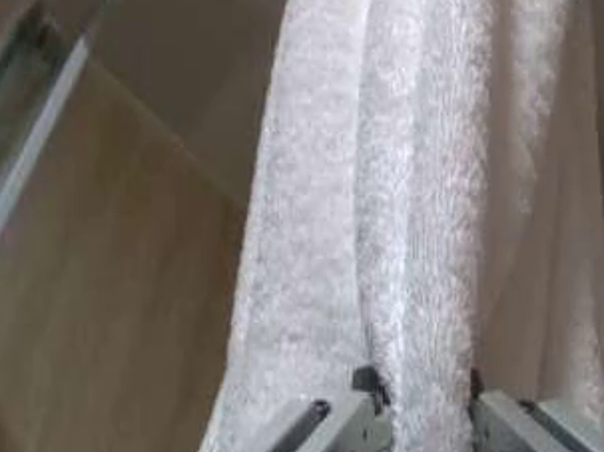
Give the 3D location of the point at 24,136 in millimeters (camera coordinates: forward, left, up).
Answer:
(468, 187, 47)

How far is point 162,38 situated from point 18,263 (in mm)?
310

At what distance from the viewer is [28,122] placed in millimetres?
476

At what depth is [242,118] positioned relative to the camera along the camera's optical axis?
106.1cm

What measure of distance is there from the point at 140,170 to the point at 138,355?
22.9cm

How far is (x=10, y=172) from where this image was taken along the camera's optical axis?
1.461 feet

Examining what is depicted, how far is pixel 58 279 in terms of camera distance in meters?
0.943

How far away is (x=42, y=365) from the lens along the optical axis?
2.939ft

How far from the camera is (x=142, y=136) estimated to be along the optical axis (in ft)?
3.606

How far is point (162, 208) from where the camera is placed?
3.568 ft

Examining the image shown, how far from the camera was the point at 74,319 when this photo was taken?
94.2cm

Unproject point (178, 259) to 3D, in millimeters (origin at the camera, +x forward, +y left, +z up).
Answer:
(1080, 194, -39)

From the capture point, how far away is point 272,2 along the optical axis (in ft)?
3.054

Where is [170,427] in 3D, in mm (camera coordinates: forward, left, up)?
(988, 186, -217)

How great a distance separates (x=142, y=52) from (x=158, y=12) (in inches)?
2.70
